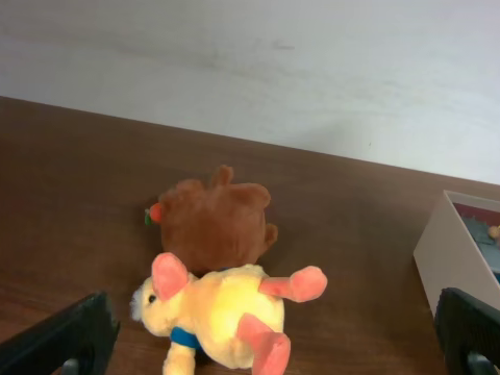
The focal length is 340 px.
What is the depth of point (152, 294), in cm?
25.1
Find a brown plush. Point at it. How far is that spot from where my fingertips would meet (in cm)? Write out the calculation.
Where the fingertips would meet: pixel (275, 307), depth ~ 9.5 cm
Brown plush: pixel (219, 234), depth ~ 29.0 cm
Forward = object depth - fingertip depth = 29.0 - 9.5 = 19.5 cm
Right of the fingertips ~ -5.0 cm
Down from the fingertips ~ 0.6 cm
Straight-line distance = sqrt(forward**2 + right**2 + down**2) = sqrt(19.5**2 + (-5.0)**2 + 0.6**2) = 20.1 cm
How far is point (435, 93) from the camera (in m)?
0.56
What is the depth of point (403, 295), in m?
0.35
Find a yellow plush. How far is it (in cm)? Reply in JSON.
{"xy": [219, 313], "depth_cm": 21.9}
